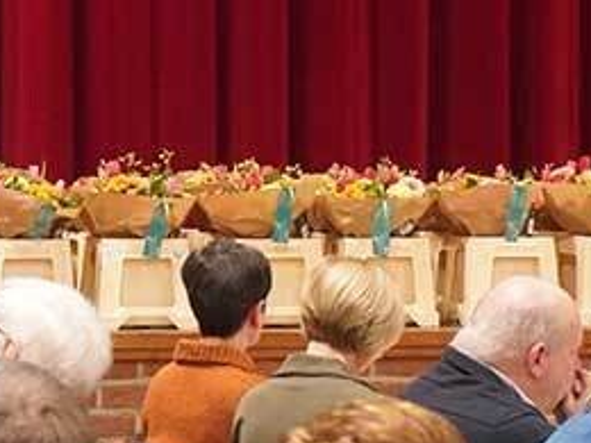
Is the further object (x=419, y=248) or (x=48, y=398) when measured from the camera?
(x=419, y=248)

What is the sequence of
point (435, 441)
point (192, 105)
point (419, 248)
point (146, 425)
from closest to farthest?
point (435, 441) < point (146, 425) < point (419, 248) < point (192, 105)

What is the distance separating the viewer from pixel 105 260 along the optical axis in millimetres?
9327

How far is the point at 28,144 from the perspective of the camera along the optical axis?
1234 cm

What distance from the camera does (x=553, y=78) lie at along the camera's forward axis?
13196 mm

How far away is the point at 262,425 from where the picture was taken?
6.15m

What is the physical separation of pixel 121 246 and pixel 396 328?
2.92m

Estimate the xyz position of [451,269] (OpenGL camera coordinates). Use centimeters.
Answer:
(49, -15, -998)

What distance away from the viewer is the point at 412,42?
515 inches

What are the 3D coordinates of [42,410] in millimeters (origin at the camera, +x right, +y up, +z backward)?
(-310, -231, -3802)

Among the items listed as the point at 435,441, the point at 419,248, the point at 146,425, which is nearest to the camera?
the point at 435,441

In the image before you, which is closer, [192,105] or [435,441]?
[435,441]

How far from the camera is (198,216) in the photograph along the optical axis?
970cm

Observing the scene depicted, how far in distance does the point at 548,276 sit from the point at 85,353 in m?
4.89

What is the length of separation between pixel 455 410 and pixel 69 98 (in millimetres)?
6601

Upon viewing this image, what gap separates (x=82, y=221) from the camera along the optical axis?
9416 mm

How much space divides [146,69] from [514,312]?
21.9 ft

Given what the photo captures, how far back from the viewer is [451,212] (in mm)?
9838

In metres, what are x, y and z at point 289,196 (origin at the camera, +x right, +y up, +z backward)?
(-0.02, 0.08, -9.59)

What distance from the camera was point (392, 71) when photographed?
1310 cm

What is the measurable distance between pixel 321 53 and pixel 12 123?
142 cm

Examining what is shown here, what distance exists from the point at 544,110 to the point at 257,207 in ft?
12.7
